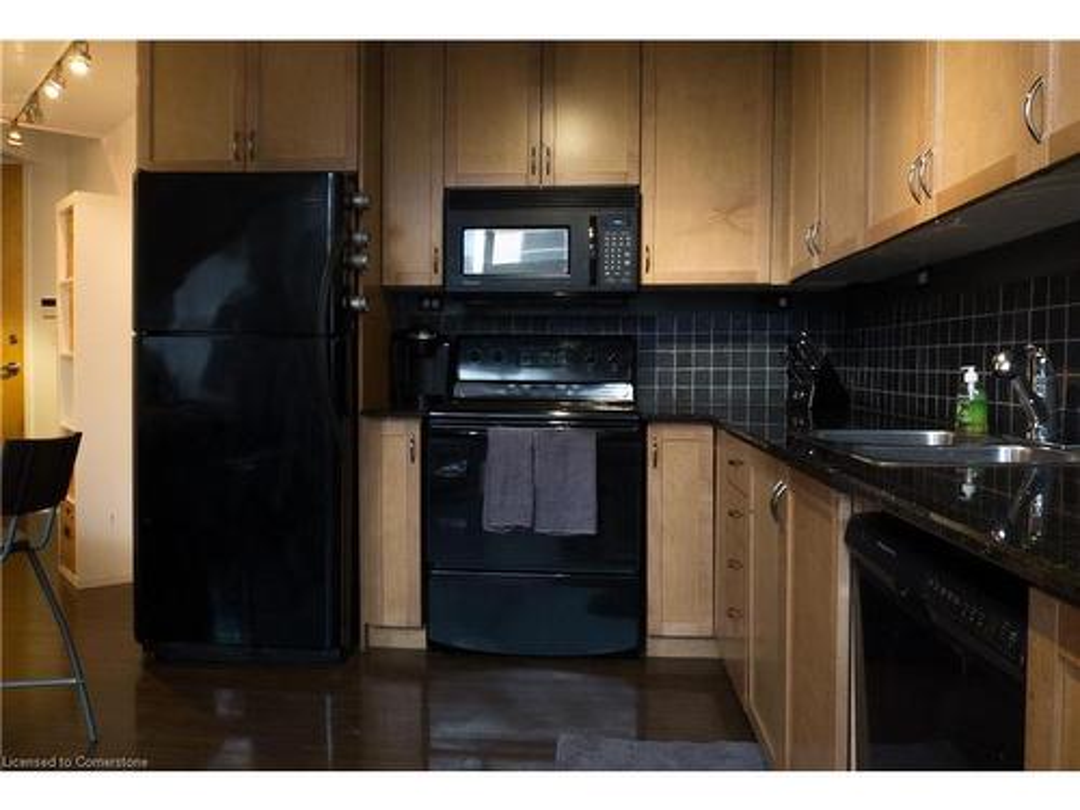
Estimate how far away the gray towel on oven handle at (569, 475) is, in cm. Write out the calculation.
Endpoints: (565, 428), (565, 536)
Actual size ≈ 35.6 cm
Size in the image = 536 − 428 = 108 px
Focal length ≈ 870 px
Distance from the camera = focal length × actual size / size in the image = 870 × 35.6 / 108 = 286.8 cm
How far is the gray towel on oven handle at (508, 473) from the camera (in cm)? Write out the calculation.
Endpoints: (509, 427), (507, 531)
Actual size ≈ 34.5 cm
Size in the image = √((509 − 507)² + (531 − 427)²) = 104 px
Distance from the camera = focal length × actual size / size in the image = 870 × 34.5 / 104 = 288.6 cm
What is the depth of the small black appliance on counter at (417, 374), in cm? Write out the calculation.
Endpoints: (420, 328), (420, 411)
Actual size ≈ 31.6 cm
Size in the image = 411 − 328 = 83 px
Distance from the camera = focal length × actual size / size in the image = 870 × 31.6 / 83 = 331.2 cm
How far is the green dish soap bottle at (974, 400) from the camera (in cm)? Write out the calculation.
Endpoints: (972, 365), (972, 435)
Actual size ≈ 17.2 cm
Size in the image = 435 − 365 = 70 px
Distance from the camera = focal length × actual size / size in the image = 870 × 17.2 / 70 = 213.8 cm
